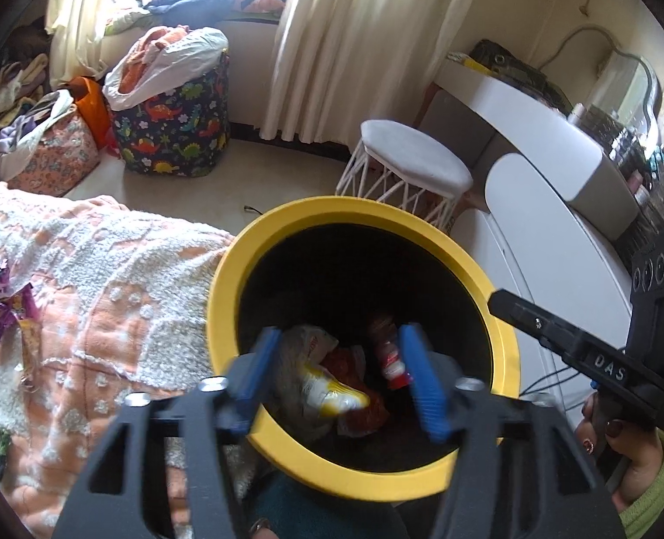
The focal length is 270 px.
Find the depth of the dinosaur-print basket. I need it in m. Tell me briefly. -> It's 0.740 metres away.
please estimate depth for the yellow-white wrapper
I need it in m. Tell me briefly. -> 0.308 metres, roughly.
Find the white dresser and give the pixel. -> (535, 200)
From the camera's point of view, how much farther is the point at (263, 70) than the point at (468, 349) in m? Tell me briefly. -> Just about 0.664 metres.
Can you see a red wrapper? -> Yep.
